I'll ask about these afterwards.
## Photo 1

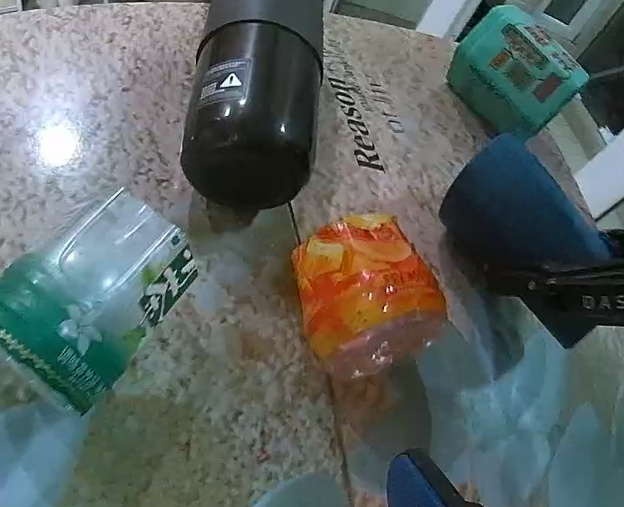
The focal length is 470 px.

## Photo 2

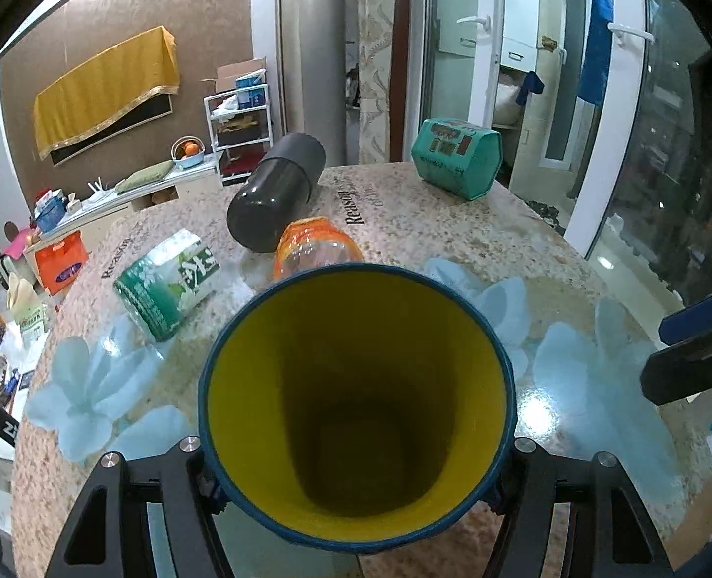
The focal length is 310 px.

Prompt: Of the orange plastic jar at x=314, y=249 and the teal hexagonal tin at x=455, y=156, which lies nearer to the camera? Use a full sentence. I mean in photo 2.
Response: When the orange plastic jar at x=314, y=249 and the teal hexagonal tin at x=455, y=156 are compared by distance to the camera, the closer is the orange plastic jar.

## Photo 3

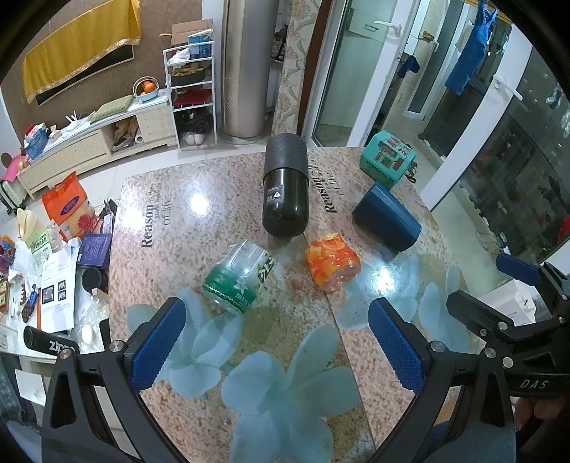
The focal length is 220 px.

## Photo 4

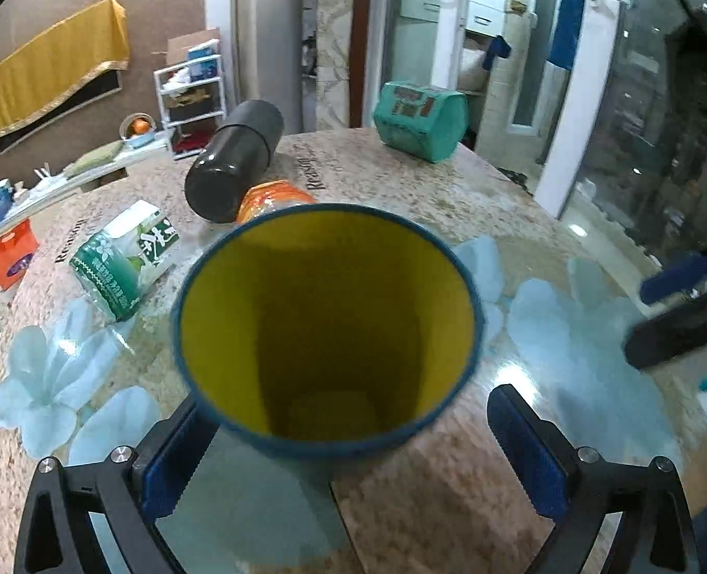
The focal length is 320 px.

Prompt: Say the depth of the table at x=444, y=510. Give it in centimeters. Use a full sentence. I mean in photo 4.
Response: The camera is separated from the table at x=444, y=510 by 12.8 centimeters.

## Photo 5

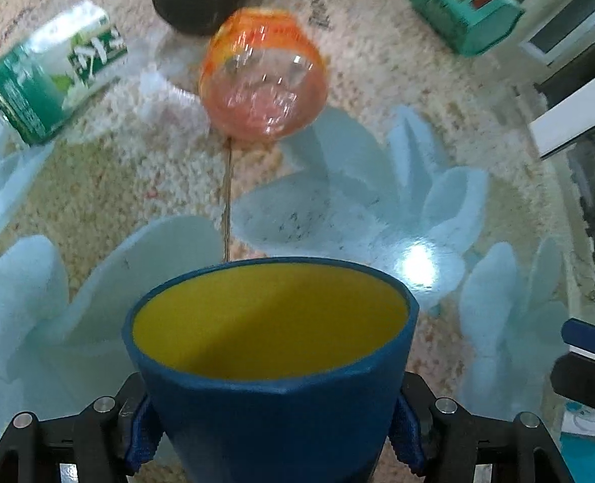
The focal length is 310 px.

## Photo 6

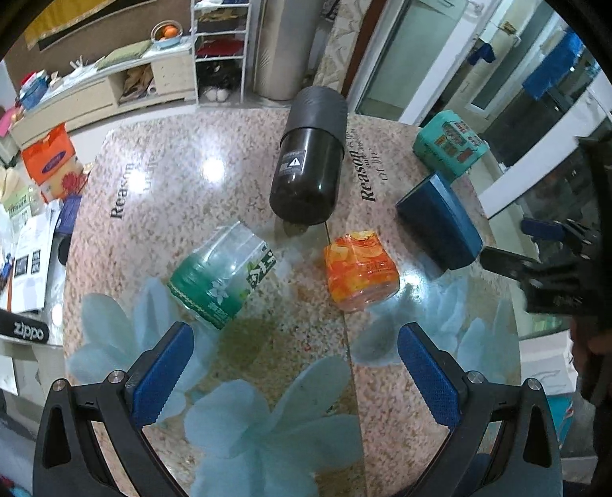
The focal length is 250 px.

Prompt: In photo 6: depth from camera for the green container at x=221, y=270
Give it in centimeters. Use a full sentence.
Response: The z-distance from the camera to the green container at x=221, y=270 is 17.2 centimeters.

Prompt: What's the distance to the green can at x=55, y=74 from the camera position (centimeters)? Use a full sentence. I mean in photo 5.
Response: Relative to the camera, the green can at x=55, y=74 sits at a depth of 10.5 centimeters.

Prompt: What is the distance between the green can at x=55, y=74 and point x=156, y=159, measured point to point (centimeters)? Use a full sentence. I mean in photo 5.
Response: The distance of the green can at x=55, y=74 from point x=156, y=159 is about 8.0 centimeters.

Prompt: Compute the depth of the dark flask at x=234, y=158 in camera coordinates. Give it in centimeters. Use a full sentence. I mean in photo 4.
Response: The camera is separated from the dark flask at x=234, y=158 by 25.3 centimeters.

